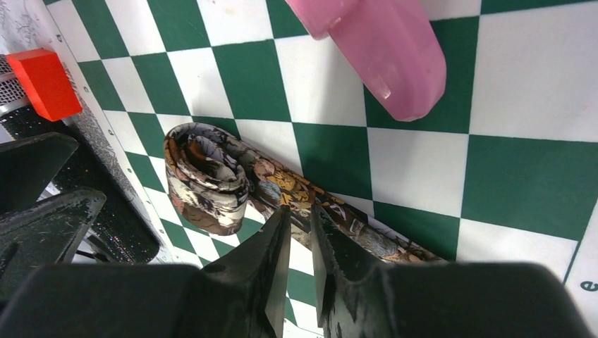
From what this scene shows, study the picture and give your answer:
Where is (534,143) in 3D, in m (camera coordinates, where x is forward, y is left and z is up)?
(0.095, -0.073, 0.009)

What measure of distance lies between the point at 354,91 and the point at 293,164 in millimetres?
54

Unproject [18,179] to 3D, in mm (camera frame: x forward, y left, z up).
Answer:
(162, 152, -4)

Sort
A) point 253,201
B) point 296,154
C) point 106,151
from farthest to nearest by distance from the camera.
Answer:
point 106,151 → point 253,201 → point 296,154

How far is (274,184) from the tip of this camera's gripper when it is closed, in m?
0.02

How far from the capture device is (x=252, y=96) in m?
0.15

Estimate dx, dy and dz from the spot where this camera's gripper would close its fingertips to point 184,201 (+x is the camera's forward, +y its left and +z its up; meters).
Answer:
(0.017, 0.063, 0.002)

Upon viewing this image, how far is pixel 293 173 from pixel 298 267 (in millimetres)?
82

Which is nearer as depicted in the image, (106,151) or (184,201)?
(184,201)

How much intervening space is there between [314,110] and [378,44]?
56 mm

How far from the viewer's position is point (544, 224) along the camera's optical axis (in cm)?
10.7

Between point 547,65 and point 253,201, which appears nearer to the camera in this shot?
point 547,65

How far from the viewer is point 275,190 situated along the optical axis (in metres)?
0.16

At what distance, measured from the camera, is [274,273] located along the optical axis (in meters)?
0.08

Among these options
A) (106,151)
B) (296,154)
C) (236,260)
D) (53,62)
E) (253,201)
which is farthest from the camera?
(106,151)

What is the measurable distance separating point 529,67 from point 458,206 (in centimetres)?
5.6

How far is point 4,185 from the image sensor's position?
6.25 inches

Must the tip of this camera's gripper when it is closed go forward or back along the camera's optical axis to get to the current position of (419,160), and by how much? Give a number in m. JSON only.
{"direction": "back", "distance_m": 0.030}

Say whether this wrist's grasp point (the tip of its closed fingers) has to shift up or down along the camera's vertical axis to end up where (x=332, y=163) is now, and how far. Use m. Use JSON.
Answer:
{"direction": "up", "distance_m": 0.022}

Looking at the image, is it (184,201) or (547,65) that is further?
(184,201)

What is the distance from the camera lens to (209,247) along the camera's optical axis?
272 mm

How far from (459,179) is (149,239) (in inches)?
12.61

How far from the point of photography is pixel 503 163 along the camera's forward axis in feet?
0.34

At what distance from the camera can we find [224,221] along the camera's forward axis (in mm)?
165

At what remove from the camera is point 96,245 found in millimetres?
325

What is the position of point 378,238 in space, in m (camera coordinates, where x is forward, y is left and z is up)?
(0.138, -0.035, -0.030)
